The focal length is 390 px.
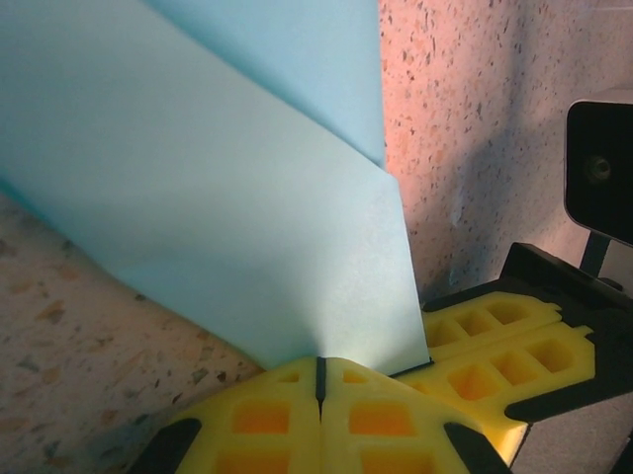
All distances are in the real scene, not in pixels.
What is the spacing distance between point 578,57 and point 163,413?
0.809 ft

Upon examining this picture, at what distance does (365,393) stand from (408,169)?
0.199ft

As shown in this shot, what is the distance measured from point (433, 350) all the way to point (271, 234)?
0.221 ft

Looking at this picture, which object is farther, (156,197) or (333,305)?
(333,305)

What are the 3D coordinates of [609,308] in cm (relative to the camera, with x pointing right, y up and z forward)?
(9.0, -2.2, 11.7)

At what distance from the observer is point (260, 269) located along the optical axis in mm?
67

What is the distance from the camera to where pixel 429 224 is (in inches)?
4.90

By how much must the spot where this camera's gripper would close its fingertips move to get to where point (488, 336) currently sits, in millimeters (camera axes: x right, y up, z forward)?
(48, 6, 16)

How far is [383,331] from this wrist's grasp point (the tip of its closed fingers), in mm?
19

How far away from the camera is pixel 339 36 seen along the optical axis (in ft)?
0.211

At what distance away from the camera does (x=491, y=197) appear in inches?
6.33

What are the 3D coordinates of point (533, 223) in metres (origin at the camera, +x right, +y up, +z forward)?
(0.131, 0.008, 0.230)

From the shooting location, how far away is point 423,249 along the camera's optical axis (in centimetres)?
12.6

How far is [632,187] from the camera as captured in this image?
0.348 ft

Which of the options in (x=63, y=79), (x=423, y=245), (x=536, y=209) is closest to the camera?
(x=63, y=79)

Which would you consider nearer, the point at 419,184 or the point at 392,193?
the point at 392,193

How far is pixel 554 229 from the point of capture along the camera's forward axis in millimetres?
285

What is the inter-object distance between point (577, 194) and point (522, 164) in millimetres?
62

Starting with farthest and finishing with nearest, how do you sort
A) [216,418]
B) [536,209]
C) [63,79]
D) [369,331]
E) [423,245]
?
[536,209] > [423,245] > [369,331] > [216,418] > [63,79]

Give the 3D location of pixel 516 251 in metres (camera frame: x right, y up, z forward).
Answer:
(0.080, -0.006, 0.153)

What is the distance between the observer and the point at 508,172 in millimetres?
169

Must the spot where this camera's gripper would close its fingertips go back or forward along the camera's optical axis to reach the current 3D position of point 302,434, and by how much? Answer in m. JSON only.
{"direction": "back", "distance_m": 0.034}

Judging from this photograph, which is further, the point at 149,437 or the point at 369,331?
the point at 369,331

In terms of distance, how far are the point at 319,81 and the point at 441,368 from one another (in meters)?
0.079

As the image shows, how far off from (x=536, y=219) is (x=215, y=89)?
23.5 centimetres

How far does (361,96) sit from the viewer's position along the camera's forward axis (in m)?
0.072

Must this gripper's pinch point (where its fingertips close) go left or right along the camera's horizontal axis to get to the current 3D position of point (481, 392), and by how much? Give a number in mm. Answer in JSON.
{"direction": "right", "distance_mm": 41}
